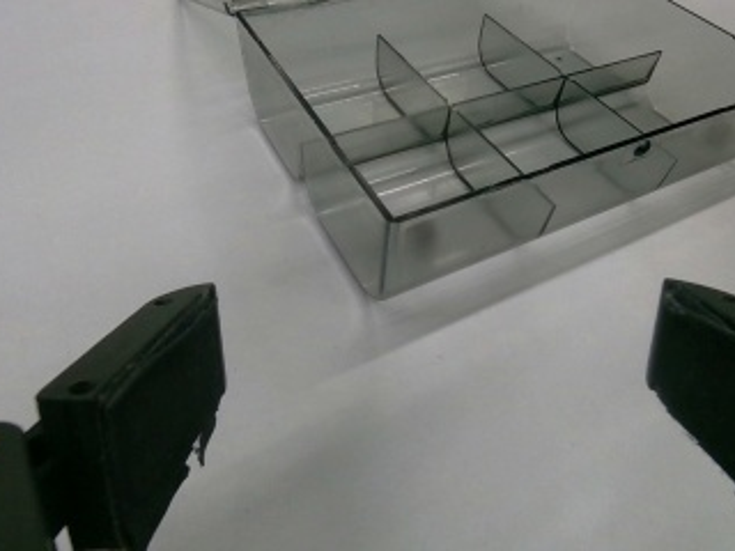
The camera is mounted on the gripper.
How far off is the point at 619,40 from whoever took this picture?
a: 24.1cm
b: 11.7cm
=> a
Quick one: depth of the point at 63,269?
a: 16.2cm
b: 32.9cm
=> a
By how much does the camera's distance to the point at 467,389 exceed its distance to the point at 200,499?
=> 2.2cm
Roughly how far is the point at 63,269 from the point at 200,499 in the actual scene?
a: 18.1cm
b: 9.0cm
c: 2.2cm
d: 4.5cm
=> b
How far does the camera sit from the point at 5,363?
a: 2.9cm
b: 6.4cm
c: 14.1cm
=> c
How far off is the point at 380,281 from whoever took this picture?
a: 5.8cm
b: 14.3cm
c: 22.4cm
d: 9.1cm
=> b
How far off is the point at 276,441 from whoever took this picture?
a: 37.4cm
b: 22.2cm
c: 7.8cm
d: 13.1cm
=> d
